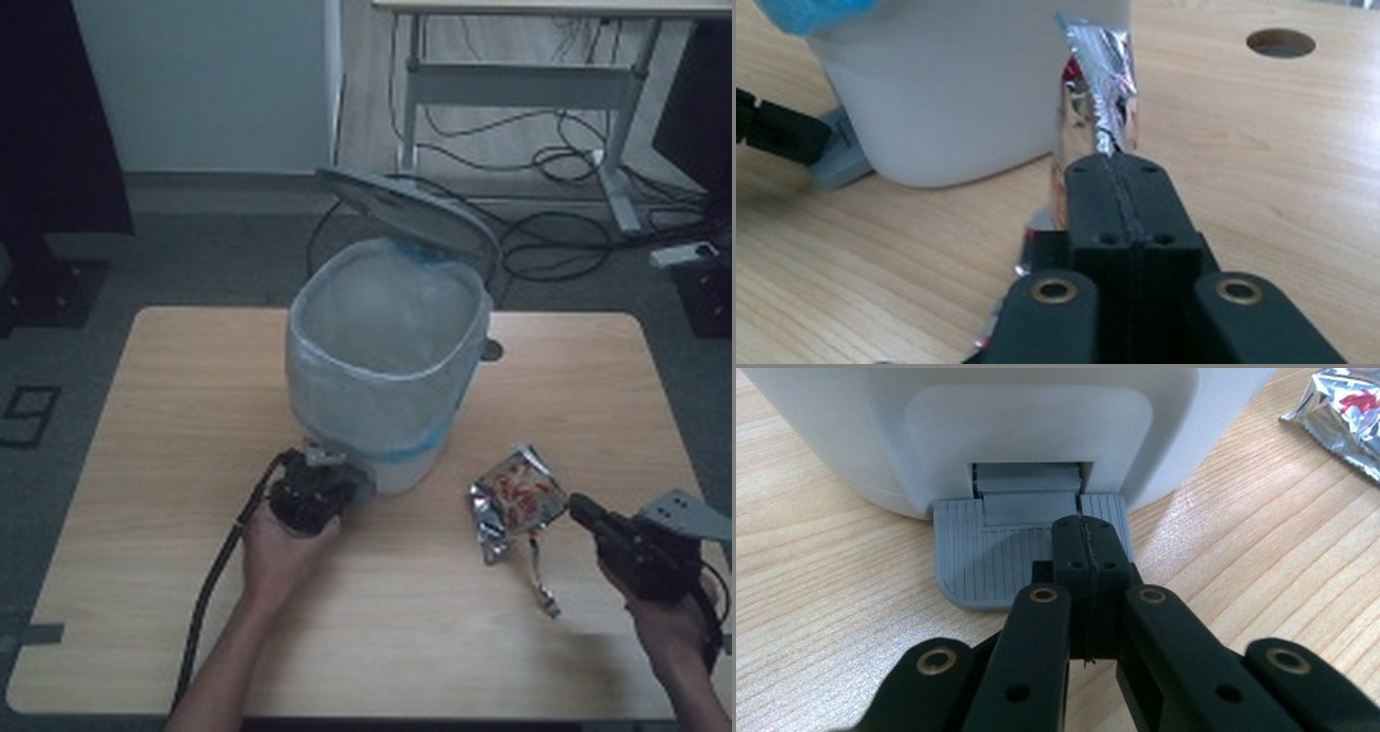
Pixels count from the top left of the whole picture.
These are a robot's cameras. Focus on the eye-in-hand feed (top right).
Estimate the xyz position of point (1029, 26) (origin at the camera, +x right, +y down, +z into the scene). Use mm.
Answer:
(-14, -76, 272)

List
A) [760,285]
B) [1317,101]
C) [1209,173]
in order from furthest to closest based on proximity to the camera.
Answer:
[1317,101]
[1209,173]
[760,285]

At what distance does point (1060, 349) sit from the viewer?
61mm

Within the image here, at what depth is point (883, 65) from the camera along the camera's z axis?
259mm

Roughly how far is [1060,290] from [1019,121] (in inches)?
9.28

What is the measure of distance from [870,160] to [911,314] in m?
0.105

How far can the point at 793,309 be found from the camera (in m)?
0.262

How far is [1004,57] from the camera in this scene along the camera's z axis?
275 mm

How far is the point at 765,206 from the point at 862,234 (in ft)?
0.233

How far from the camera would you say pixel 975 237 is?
0.287 meters

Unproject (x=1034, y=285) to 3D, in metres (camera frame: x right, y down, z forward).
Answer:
(-0.003, 0.013, 0.073)

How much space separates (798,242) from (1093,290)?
267mm

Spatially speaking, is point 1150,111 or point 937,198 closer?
point 937,198

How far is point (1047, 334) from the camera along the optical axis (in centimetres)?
6.3

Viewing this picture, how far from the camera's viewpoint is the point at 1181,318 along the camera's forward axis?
81 millimetres

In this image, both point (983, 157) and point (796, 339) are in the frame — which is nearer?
point (796, 339)

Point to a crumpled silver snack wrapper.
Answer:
(1098, 81)

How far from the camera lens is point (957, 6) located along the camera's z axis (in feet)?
0.811
